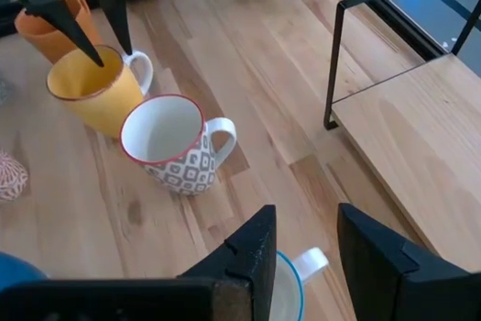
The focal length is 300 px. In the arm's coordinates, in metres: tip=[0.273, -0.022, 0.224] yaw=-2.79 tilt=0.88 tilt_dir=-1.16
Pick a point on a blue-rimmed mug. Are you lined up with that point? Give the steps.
Blue-rimmed mug: pixel (297, 271)
Spot straight below the gripper: (306, 279)
Offset right in the picture ≈ -0.007 m
Offset up in the picture ≈ 0.007 m
Picture right, in the arm's axes = (cos(yaw), sin(yaw)) = (cos(-2.79), sin(-2.79)) = (-0.939, -0.344)
Picture up, in the arm's axes = (-sin(yaw), cos(yaw)) = (0.344, -0.939)
Move = offset right × picture right + offset up × picture up = -0.007 × (-0.939, -0.344) + 0.007 × (0.344, -0.939) = (0.009, -0.004) m
New position = tip + move = (0.273, -0.022) + (0.009, -0.004) = (0.282, -0.026) m
Distance to move = √(0.009² + (-0.004)²) = 0.010 m
Lined up (within 0.02 m)? 0.010 < 0.02, so yes
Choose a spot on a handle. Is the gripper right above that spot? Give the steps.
Handle: pixel (220, 124)
Spot straight below the gripper: (306, 279)
Offset right in the picture ≈ -0.082 m
Offset up in the picture ≈ 0.149 m
Picture right, in the arm's axes = (cos(yaw), sin(yaw)) = (cos(-2.79), sin(-2.79)) = (-0.939, -0.344)
Picture up, in the arm's axes = (-sin(yaw), cos(yaw)) = (0.344, -0.939)
Move = offset right × picture right + offset up × picture up = -0.082 × (-0.939, -0.344) + 0.149 × (0.344, -0.939) = (0.128, -0.112) m
New position = tip + move = (0.273, -0.022) + (0.128, -0.112) = (0.401, -0.134) m
Distance to move = √(0.128² + (-0.112)²) = 0.170 m
Lined up (within 0.02 m)? 0.170 ≥ 0.02, so no
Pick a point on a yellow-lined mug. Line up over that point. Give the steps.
Yellow-lined mug: pixel (100, 92)
Spot straight below the gripper: (306, 279)
Offset right in the picture ≈ -0.217 m
Offset up in the picture ≈ 0.192 m
Picture right, in the arm's axes = (cos(yaw), sin(yaw)) = (cos(-2.79), sin(-2.79)) = (-0.939, -0.344)
Picture up, in the arm's axes = (-sin(yaw), cos(yaw)) = (0.344, -0.939)
Move = offset right × picture right + offset up × picture up = -0.217 × (-0.939, -0.344) + 0.192 × (0.344, -0.939) = (0.270, -0.106) m
New position = tip + move = (0.273, -0.022) + (0.270, -0.106) = (0.543, -0.128) m
Distance to move = √(0.270² + (-0.106)²) = 0.290 m
Lined up to begin with (within 0.02 m)? 0.290 ≥ 0.02, so no
